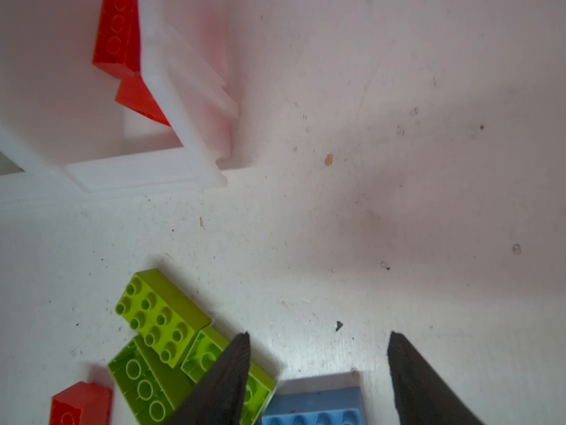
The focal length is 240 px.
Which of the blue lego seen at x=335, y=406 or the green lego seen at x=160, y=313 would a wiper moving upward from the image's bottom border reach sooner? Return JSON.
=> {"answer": "the blue lego"}
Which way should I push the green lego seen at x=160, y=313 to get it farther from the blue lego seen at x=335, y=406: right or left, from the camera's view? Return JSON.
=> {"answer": "left"}
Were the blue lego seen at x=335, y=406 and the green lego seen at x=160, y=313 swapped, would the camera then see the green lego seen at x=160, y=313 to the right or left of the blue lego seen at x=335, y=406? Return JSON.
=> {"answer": "right"}
